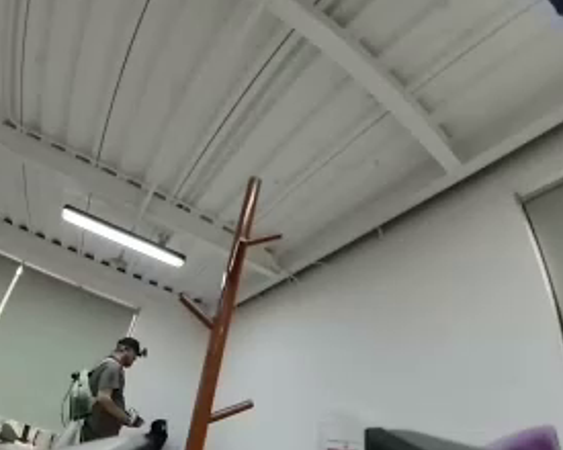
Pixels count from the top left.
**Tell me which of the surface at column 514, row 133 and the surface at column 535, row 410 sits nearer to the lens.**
surface at column 535, row 410

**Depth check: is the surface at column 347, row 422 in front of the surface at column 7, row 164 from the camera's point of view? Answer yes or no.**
Yes

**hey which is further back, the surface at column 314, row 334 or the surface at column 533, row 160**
surface at column 314, row 334

